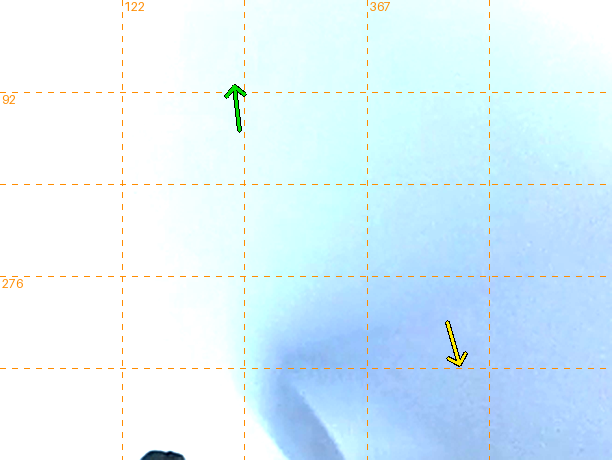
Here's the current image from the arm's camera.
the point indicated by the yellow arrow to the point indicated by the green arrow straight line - 71 mm
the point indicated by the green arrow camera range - 125 mm
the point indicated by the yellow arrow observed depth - 121 mm
